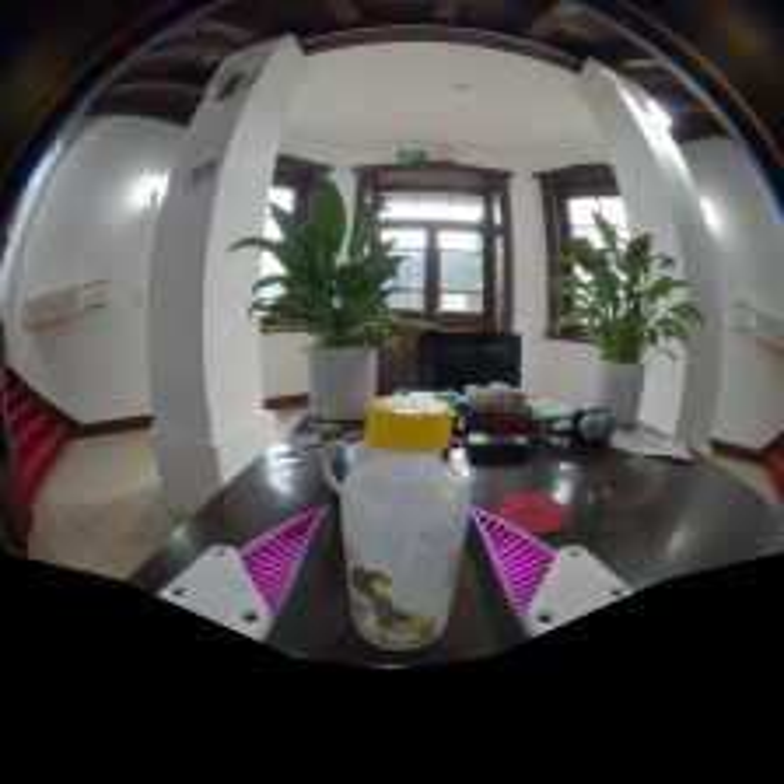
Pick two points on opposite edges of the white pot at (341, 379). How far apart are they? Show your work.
True size ≈ 13.8 cm
Edges: (313, 383), (376, 383)
Apparent size = 376 − 313 = 63 px
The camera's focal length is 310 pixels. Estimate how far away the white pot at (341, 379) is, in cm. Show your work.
Distance = focal length × true size / apparent size = 310 × 13.8 / 63 = 67.9 cm
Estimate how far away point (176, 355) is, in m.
1.076
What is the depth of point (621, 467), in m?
0.398
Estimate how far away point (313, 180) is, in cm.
303.0
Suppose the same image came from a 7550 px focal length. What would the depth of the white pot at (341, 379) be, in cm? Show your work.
Distance = focal length × true size / apparent size = 7550 × 13.8 / 63 = 1653.8 cm
